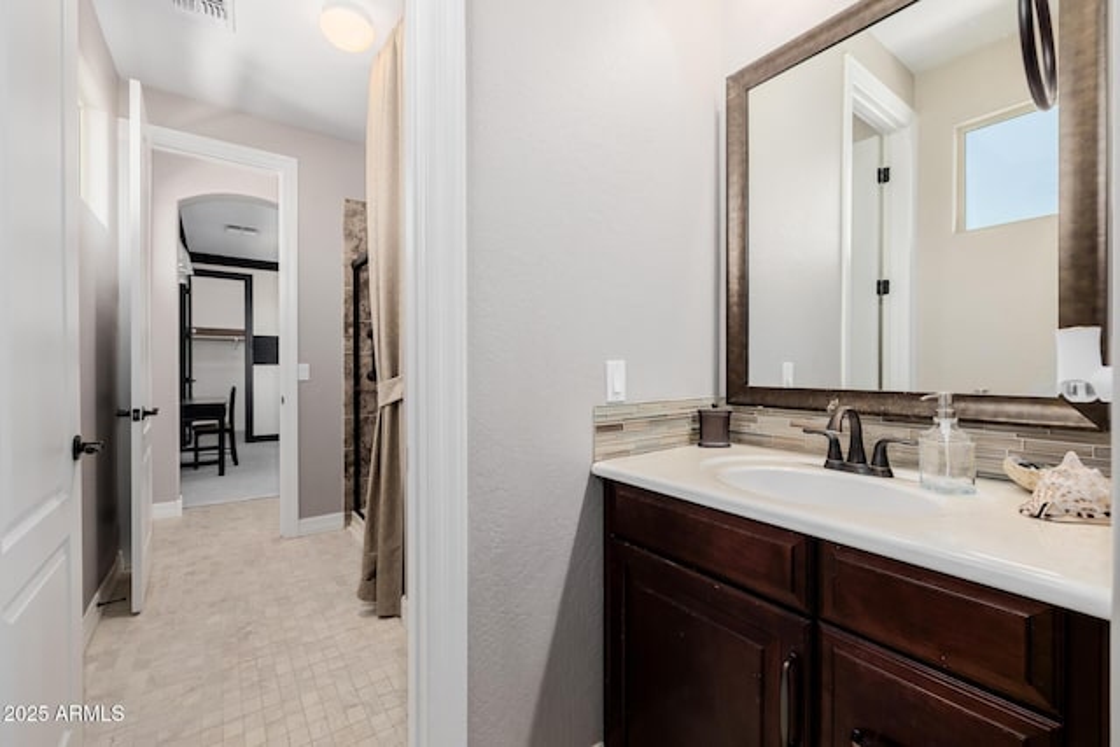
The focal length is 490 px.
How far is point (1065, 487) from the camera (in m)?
0.81
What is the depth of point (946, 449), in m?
1.02
